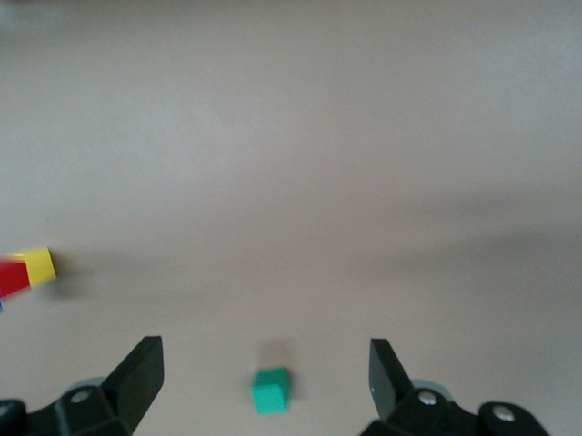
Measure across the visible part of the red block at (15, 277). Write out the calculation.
Real span ≈ 4.8 cm
Edges: (15, 261), (15, 292)
Apparent span = 292 - 261 = 31 px
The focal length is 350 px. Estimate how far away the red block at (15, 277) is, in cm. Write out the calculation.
Depth = focal length × real span / apparent span = 350 × 4.8 / 31 = 54.2 cm
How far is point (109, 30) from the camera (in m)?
0.51
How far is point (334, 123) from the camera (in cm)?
49.8
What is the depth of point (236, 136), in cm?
51.8
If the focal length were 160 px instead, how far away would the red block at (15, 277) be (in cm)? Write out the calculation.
Depth = focal length × real span / apparent span = 160 × 4.8 / 31 = 24.8 cm
